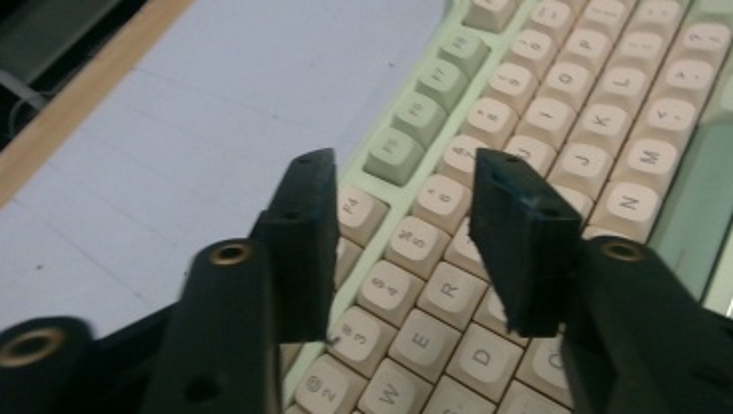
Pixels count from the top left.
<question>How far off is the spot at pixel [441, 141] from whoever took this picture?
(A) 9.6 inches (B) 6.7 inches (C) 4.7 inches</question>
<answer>B</answer>
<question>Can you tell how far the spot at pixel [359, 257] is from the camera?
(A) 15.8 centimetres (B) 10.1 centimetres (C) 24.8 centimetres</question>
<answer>A</answer>
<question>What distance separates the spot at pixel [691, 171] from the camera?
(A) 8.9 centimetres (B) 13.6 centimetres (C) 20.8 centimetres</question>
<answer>B</answer>
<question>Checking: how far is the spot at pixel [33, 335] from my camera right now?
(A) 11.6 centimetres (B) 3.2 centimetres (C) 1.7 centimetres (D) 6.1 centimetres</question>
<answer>D</answer>
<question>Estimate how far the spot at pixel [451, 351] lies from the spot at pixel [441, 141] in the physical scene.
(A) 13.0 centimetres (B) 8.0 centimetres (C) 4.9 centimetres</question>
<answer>B</answer>
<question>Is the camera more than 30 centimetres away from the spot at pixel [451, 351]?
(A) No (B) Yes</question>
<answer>A</answer>
